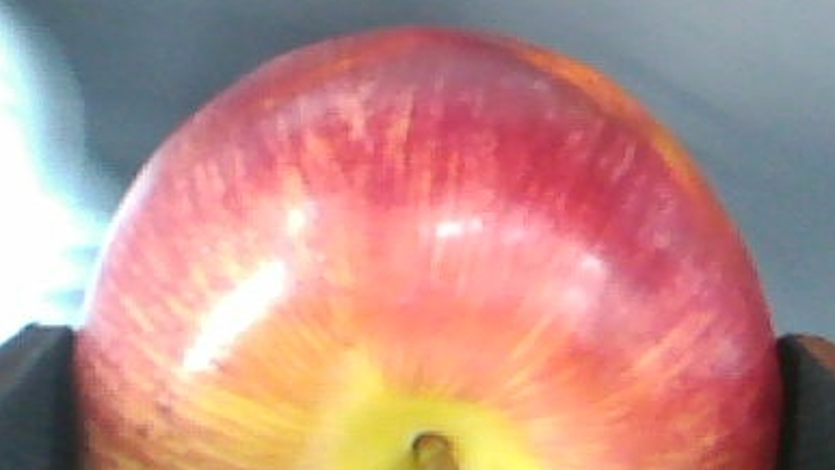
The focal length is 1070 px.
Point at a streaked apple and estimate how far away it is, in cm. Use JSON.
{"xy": [427, 364], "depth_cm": 10.2}
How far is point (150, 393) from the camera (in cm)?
10.3
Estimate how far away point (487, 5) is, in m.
0.44
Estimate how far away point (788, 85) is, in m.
0.42
